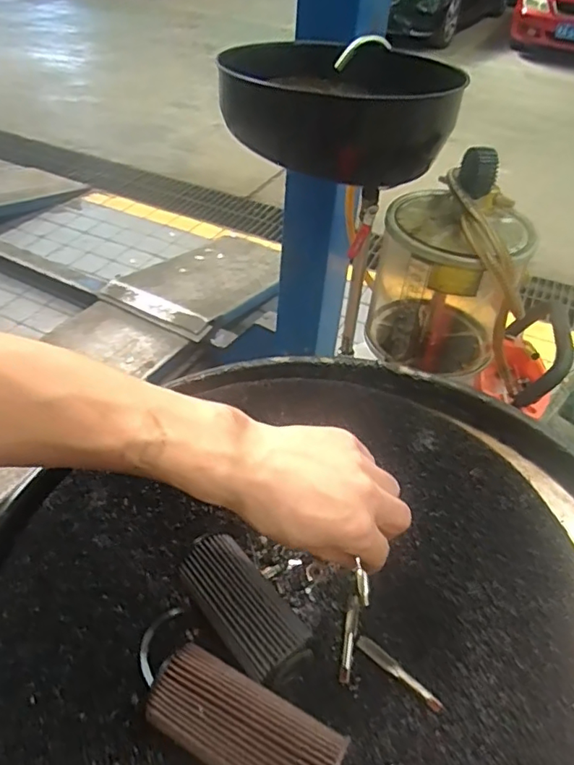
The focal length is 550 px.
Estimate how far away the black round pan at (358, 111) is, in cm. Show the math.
Opposite edges: (220, 111), (459, 111)
Physical span across the view ≈ 41.4 cm
Span in pixels = 459 - 220 = 239 px
Distance = focal length · physical span / span in pixels = 550 · 41.4 / 239 = 95.3 cm
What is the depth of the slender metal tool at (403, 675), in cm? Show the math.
Opposite edges: (358, 638), (443, 710)
Physical span across the view ≈ 7.8 cm
Span in pixels = √((443 - 358)² + (710 - 638)²) = 111 px
Distance = focal length · physical span / span in pixels = 550 · 7.8 / 111 = 38.6 cm
